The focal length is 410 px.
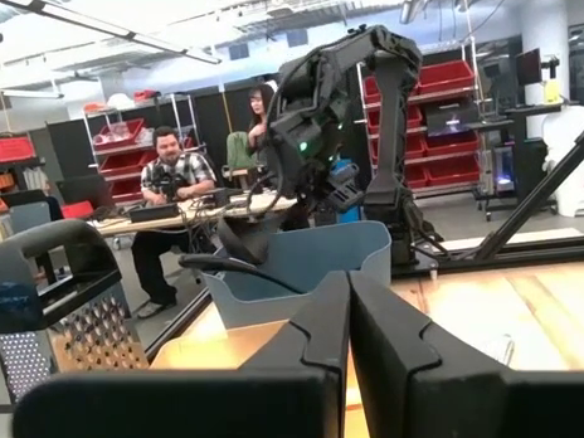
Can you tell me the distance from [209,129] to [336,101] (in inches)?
172.23

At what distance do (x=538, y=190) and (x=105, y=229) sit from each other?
2207 mm

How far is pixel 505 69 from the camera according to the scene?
3.709m

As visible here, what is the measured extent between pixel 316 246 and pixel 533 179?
348.6 cm

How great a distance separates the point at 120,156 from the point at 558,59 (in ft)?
15.195

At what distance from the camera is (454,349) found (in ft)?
0.205

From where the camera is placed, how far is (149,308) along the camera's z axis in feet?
9.748

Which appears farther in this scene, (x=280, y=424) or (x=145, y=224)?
(x=145, y=224)

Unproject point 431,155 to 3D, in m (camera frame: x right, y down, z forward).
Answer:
(1.304, -0.594, 3.756)

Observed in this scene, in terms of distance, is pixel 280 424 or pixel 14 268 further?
pixel 14 268

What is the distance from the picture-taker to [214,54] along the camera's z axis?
472.5 centimetres

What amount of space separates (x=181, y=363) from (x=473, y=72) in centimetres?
386.9

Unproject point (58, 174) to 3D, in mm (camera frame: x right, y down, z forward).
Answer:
(-2820, -540, 5040)

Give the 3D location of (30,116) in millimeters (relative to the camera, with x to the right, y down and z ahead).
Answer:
(-3038, -1196, 4862)

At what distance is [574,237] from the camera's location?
2.348 feet

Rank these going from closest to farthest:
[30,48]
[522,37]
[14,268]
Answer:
1. [14,268]
2. [522,37]
3. [30,48]

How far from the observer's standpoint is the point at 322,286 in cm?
9.4

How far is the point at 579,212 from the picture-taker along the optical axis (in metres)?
3.391

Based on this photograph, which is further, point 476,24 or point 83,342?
point 476,24

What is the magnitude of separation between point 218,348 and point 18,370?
207mm

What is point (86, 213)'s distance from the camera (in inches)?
108.86

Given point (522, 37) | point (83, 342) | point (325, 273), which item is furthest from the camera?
point (522, 37)

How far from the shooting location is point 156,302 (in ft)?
9.888
